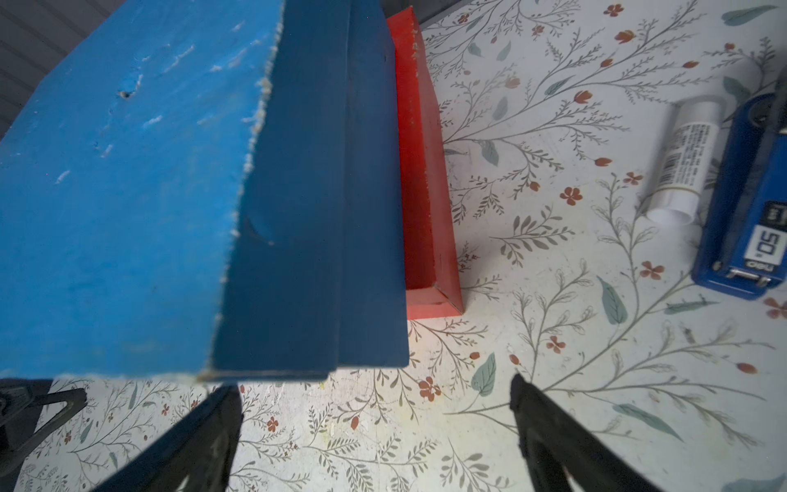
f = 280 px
Operator: In the camera's view, which way would the red shoebox located at (430, 248) need to slide to line up with the white tube located at (701, 113): left or right?
Options: right | left
Robot: right
Operator: Which side of the red shoebox located at (430, 248) would I tap, left or right as seen in the image, to move it farther from the white tube located at (701, 113)?
Options: left | right
Robot: right
